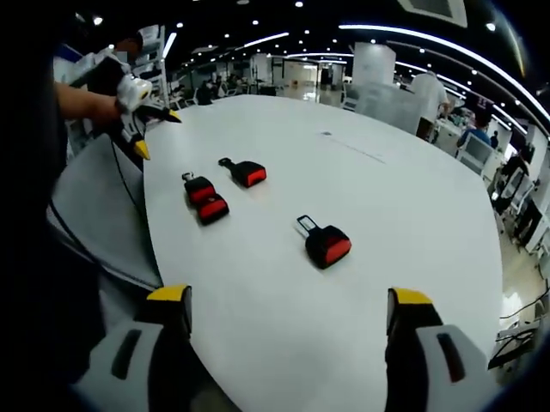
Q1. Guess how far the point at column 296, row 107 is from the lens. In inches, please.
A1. 39.9 inches.

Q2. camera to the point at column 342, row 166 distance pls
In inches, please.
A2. 16.9 inches.

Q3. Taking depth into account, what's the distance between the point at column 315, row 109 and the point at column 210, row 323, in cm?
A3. 116.3 centimeters.

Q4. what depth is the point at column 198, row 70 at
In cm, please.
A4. 378.1 centimeters.

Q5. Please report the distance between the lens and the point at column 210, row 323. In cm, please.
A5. 16.8 centimeters.

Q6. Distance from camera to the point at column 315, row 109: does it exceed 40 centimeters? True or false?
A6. True.

